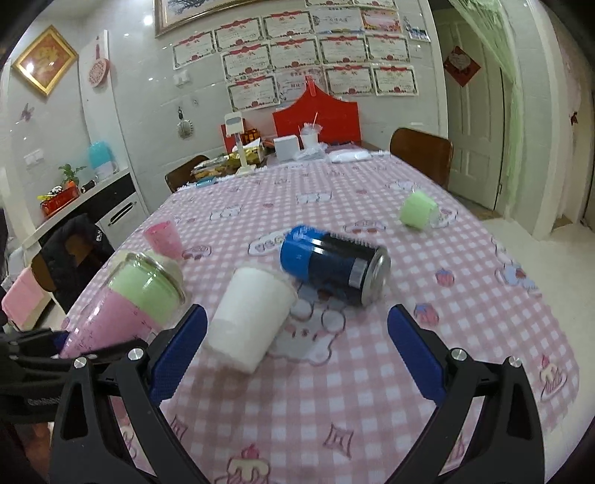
**Question:** Starting your eye at the blue can @ (352, 269) in the image and moving it to the white paper cup @ (259, 298), does your gaze move right or left?
**Answer:** left

**Question:** Copying the photo's arrangement of the blue can @ (352, 269) and the white paper cup @ (259, 298) onto a shelf, which side would the blue can @ (352, 269) occupy, left or right?
**Answer:** right

